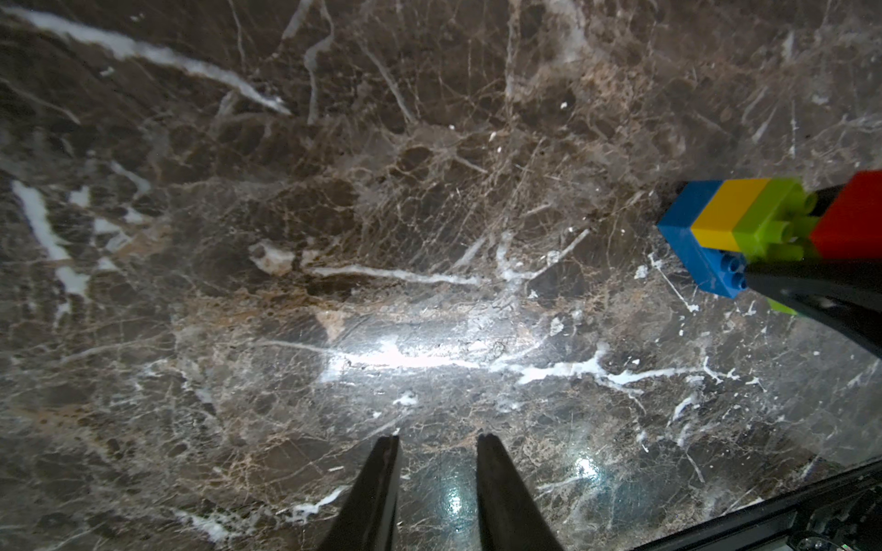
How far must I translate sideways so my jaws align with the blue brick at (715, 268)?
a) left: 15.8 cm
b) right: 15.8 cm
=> b) right: 15.8 cm
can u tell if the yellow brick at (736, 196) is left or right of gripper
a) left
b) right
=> b) right
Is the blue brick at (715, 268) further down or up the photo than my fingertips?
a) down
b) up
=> b) up
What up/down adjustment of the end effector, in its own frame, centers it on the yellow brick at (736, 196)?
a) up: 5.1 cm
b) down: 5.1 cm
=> a) up: 5.1 cm
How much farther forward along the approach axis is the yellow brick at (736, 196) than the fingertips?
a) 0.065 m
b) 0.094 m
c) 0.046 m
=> b) 0.094 m
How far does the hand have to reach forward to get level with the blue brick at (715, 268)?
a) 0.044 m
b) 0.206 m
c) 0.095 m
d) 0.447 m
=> c) 0.095 m
